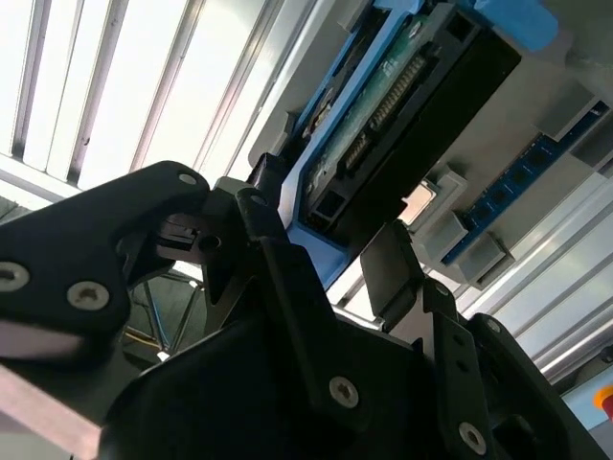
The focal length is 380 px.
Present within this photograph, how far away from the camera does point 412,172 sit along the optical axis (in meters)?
0.106

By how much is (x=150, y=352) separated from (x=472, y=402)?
1596 millimetres

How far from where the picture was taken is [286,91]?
241 millimetres

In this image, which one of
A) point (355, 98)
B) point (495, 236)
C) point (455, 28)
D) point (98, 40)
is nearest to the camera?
point (455, 28)

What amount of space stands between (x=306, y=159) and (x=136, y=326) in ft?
5.191

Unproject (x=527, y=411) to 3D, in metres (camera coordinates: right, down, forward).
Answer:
(0.054, 0.045, 0.092)

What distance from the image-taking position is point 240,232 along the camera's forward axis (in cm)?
10.3

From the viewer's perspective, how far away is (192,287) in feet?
4.589

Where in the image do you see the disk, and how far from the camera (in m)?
(402, 87), 0.097 m

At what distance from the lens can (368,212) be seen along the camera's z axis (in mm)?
110

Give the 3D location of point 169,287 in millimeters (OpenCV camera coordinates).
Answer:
(-501, 217, 1402)

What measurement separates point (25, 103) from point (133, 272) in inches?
9.68

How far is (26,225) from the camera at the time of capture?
6.9cm

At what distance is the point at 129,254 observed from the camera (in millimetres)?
83

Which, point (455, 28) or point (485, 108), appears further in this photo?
point (485, 108)

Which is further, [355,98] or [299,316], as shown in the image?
[355,98]

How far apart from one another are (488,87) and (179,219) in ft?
0.277

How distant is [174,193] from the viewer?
9.5 centimetres
